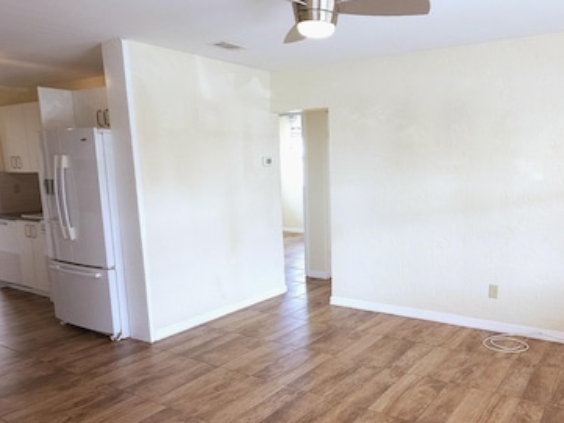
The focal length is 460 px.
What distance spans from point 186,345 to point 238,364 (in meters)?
0.65

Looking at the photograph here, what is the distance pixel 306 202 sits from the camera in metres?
6.26

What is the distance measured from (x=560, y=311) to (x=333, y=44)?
2.95 m

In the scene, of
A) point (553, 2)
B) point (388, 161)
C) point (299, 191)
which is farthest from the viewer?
point (299, 191)

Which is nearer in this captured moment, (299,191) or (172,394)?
(172,394)

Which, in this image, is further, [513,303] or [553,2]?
[513,303]

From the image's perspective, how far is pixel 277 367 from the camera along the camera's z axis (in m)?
3.51

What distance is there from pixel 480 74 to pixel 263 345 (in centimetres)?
299

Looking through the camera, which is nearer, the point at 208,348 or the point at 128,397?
the point at 128,397

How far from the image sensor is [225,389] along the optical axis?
10.6 ft

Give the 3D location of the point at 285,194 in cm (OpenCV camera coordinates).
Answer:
(12, -36, 1024)

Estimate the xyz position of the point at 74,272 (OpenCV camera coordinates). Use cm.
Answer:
(-186, 57, 449)

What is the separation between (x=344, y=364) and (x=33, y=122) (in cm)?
467

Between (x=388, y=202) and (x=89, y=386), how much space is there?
117 inches

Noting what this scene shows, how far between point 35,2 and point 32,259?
386 centimetres

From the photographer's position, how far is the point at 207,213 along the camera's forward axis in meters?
4.66

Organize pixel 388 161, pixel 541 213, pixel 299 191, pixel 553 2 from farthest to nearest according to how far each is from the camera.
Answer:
1. pixel 299 191
2. pixel 388 161
3. pixel 541 213
4. pixel 553 2

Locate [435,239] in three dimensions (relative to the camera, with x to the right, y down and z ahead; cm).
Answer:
(147, 27, 421)

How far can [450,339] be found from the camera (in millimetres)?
3805

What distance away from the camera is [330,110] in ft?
15.6

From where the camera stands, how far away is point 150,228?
4.18 meters

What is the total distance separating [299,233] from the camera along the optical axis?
9.93 metres

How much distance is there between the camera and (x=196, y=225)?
4.55 meters
